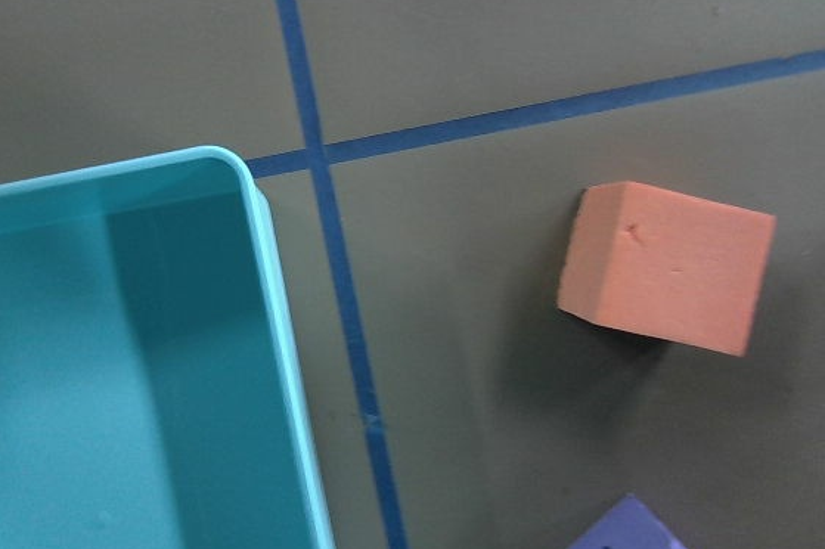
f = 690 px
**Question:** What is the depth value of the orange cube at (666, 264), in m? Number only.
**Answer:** 0.280

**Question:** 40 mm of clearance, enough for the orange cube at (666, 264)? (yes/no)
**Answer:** No

